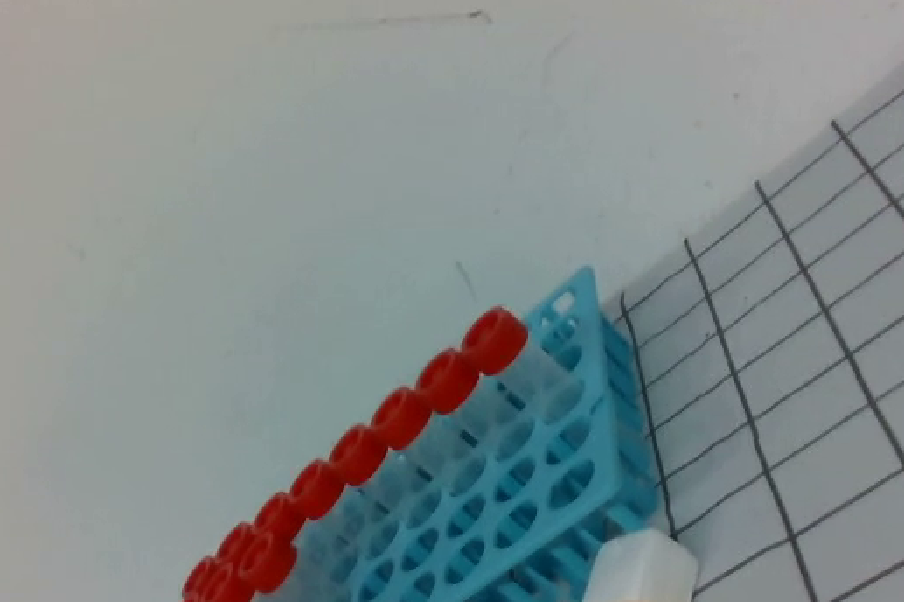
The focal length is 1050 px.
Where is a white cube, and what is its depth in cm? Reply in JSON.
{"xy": [644, 576], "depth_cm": 40.0}
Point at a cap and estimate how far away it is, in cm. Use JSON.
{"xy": [497, 336], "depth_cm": 46.0}
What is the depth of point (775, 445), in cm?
43.1
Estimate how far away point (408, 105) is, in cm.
58.4
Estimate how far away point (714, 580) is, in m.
0.408
